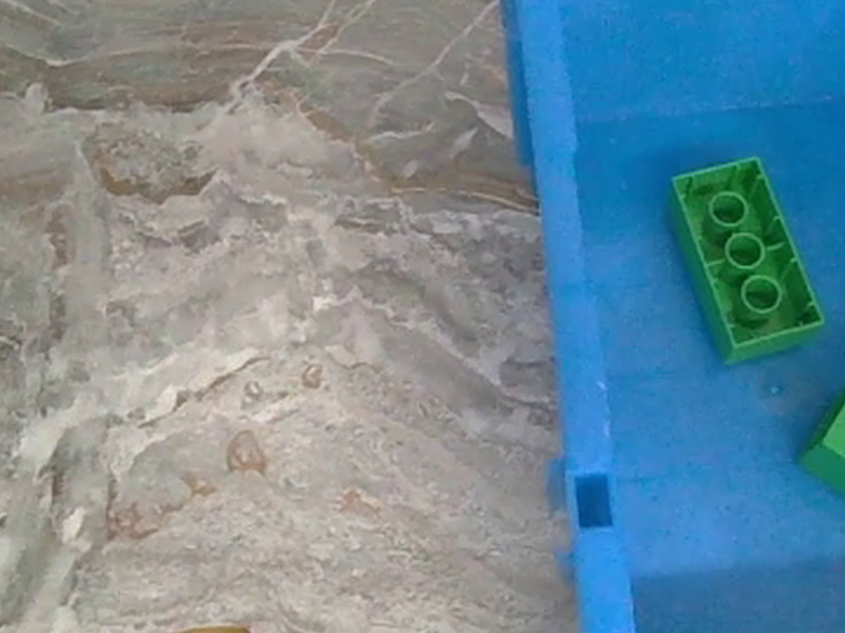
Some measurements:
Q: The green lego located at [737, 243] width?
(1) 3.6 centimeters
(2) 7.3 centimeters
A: (1)
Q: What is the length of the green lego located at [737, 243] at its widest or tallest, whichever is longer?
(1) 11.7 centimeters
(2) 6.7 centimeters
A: (2)
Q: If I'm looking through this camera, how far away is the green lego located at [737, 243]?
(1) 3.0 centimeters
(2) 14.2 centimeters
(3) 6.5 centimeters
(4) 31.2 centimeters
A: (4)
